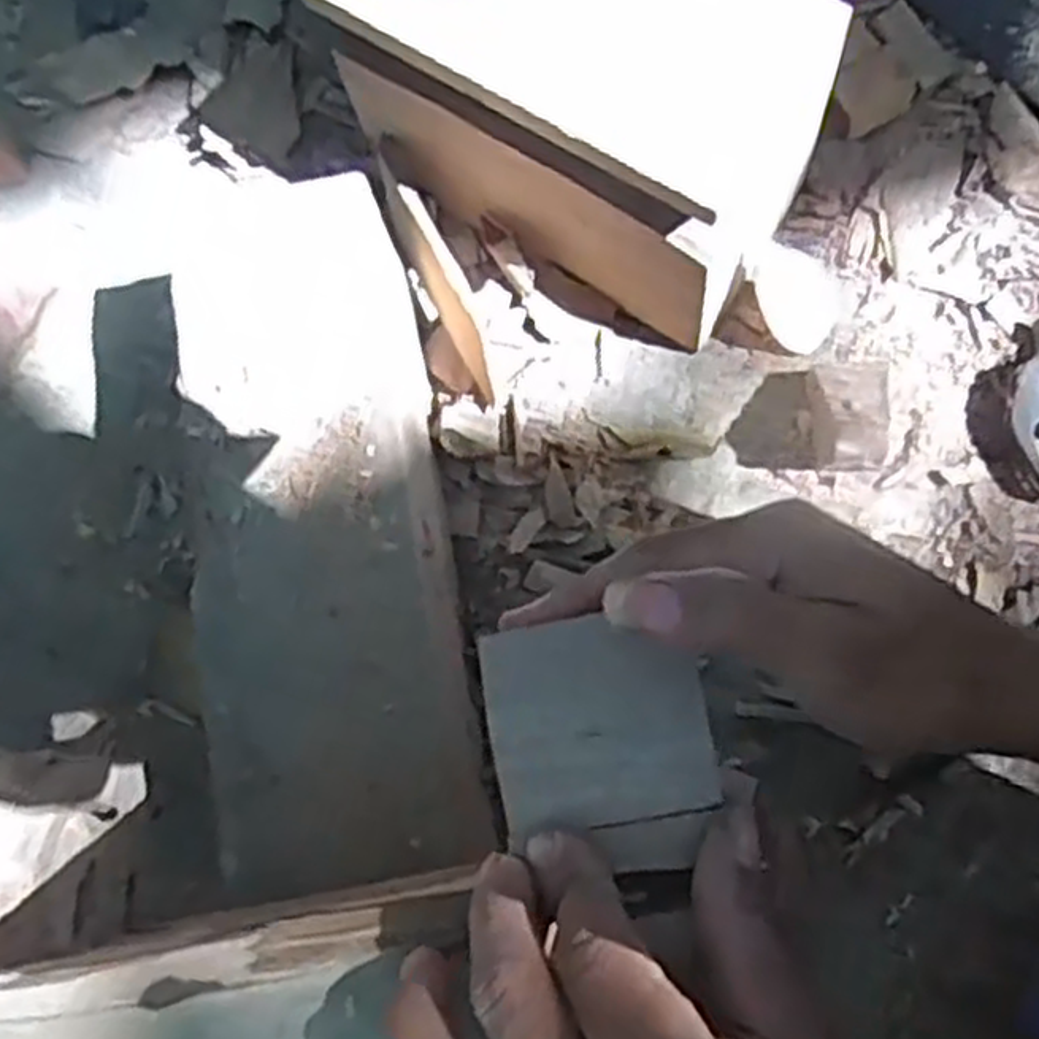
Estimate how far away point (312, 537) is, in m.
0.514
